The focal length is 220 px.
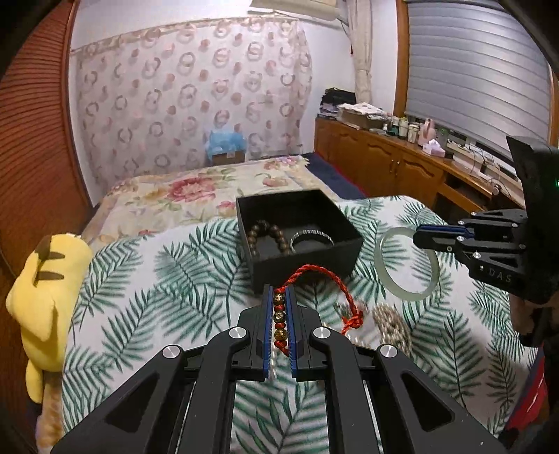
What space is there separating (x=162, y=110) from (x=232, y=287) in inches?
77.84

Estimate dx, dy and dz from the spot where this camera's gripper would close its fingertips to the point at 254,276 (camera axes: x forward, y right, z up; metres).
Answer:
(0.082, -0.025, -0.004)

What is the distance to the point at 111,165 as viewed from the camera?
4.935ft

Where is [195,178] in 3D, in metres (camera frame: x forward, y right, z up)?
(1.177, -0.497, 0.352)

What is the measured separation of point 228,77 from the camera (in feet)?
5.008

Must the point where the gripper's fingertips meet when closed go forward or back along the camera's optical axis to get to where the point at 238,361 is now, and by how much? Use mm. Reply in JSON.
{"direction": "back", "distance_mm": 66}

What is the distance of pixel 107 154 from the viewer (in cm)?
142.9

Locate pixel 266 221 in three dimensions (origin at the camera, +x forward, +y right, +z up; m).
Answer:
(0.316, -0.019, 0.025)

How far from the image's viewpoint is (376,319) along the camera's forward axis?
8.21 inches

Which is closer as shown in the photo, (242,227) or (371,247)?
(242,227)

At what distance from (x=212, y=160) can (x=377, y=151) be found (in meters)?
1.378

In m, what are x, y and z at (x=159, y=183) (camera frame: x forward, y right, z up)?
(1.119, -0.721, 0.325)

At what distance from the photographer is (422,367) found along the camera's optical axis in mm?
155

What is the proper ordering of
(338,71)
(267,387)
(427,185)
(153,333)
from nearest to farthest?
(267,387) < (153,333) < (427,185) < (338,71)

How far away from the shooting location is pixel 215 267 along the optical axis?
10.41 inches

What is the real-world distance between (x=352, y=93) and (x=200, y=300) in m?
2.344

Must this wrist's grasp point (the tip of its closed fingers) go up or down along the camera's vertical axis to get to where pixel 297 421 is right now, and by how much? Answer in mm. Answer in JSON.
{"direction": "down", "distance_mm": 116}

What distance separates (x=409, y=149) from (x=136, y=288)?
5.147ft

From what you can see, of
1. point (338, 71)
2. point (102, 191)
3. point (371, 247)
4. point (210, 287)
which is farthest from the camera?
point (338, 71)

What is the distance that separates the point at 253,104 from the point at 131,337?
83.16 inches

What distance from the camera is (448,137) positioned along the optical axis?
3.774ft

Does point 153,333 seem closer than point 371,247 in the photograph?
Yes

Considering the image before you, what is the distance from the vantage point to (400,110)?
1.494m

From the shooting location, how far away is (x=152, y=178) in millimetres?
1155

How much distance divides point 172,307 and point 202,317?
40mm

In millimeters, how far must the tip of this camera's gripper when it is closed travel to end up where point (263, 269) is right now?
80

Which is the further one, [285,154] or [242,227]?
[285,154]
